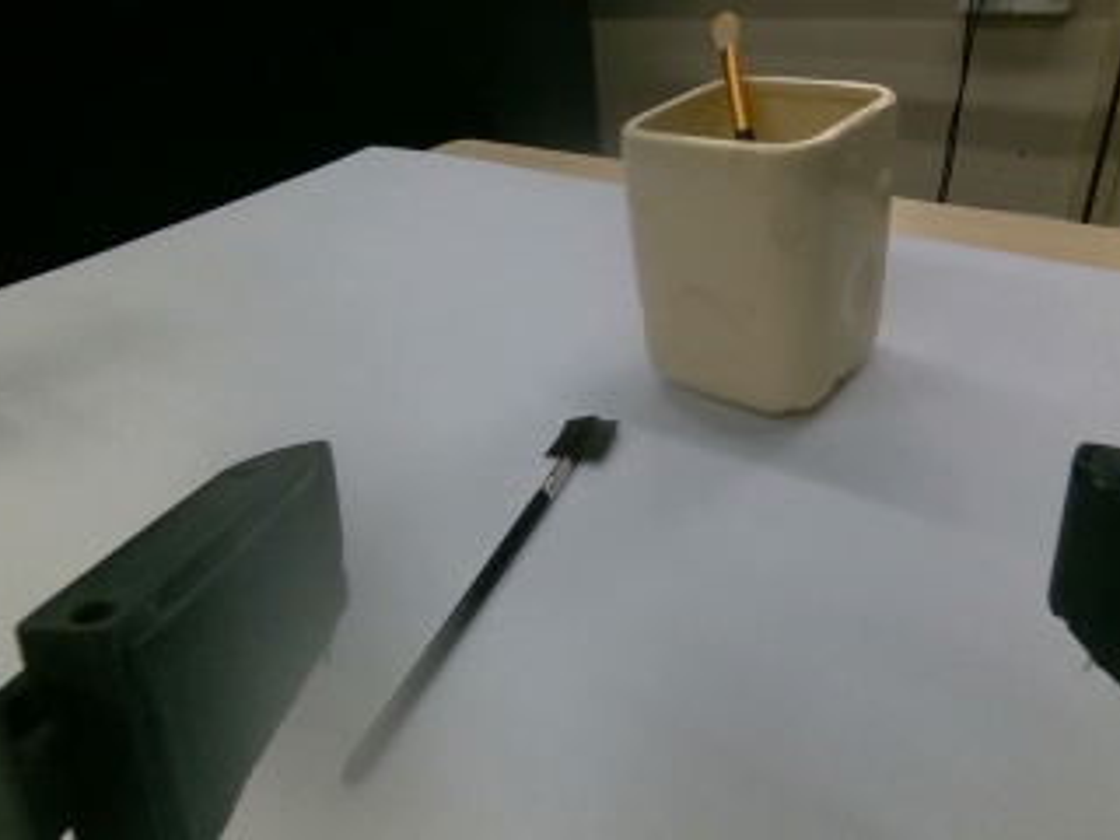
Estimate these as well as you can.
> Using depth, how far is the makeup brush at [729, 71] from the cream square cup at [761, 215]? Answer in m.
0.087 m
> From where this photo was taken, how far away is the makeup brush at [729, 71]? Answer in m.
0.301 m
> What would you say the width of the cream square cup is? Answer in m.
0.094 m
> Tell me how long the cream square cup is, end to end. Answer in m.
0.136 m
